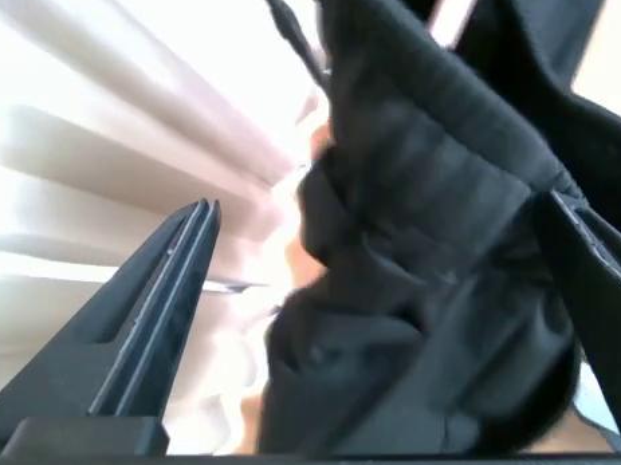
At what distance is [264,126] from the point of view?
1.130 metres

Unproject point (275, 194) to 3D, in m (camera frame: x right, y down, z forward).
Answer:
(-0.101, -0.114, 1.336)

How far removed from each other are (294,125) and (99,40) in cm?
73.2

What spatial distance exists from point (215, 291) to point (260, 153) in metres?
0.388

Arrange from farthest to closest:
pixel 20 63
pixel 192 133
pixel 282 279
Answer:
pixel 282 279 → pixel 192 133 → pixel 20 63

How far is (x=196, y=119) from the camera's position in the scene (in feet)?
3.066

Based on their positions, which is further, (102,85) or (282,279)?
(282,279)

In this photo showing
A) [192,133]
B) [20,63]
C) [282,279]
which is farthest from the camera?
[282,279]

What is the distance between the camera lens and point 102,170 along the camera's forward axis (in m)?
0.755

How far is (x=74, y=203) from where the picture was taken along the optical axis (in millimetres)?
722

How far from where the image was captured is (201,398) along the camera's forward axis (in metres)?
1.128

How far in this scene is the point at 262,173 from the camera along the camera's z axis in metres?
1.258

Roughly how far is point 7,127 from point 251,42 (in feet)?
1.981

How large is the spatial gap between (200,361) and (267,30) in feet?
2.697

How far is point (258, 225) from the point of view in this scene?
1261 mm

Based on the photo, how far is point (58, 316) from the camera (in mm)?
719

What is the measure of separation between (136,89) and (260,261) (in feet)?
2.131

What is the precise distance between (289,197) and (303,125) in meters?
0.240

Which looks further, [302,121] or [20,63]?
[302,121]

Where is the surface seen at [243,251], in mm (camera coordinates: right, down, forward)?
(-178, 50, 1204)

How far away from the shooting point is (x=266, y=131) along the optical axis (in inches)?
45.26

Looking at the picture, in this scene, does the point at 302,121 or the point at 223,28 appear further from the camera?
the point at 302,121

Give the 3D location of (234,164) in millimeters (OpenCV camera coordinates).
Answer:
(-190, -174, 1128)
